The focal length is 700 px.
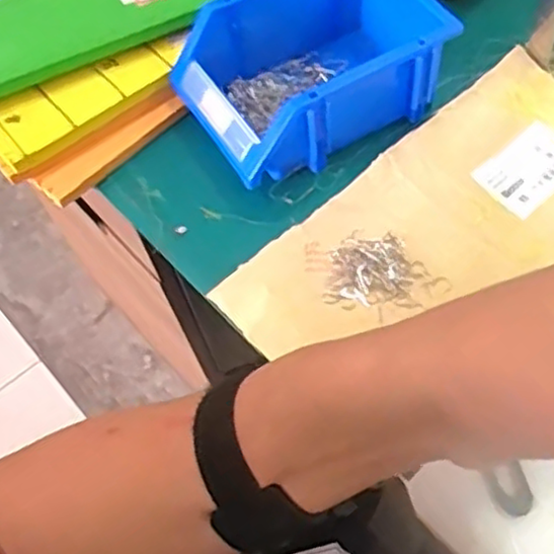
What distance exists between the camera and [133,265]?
1.368 meters

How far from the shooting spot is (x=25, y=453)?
0.349m

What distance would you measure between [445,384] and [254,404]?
8.2 centimetres

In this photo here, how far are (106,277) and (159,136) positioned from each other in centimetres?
84.9

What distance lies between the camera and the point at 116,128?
54.1 cm

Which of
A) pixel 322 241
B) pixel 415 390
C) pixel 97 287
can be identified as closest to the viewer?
pixel 415 390

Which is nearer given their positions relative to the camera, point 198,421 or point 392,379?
point 392,379

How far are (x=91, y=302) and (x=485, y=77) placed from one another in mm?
999

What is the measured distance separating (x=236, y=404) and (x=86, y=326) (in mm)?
1153

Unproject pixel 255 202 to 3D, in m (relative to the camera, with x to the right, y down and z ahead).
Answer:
(-0.014, -0.054, 0.511)

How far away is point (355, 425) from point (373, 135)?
0.329 m

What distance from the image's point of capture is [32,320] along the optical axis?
4.502 ft

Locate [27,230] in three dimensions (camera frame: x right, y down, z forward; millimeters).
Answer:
(-510, -98, 1539)

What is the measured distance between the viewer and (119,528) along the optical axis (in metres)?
0.304

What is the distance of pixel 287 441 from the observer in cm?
25.7

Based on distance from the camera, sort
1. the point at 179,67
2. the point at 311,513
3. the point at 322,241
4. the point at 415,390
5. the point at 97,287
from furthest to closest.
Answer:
the point at 97,287, the point at 179,67, the point at 322,241, the point at 311,513, the point at 415,390

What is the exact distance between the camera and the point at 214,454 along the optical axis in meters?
0.278

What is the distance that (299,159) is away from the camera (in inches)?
19.90

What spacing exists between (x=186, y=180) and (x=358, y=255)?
143 mm

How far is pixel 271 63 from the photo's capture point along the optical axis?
1.890 ft

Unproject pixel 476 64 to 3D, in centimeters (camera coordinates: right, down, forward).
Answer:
(15.9, -17.0, 54.2)
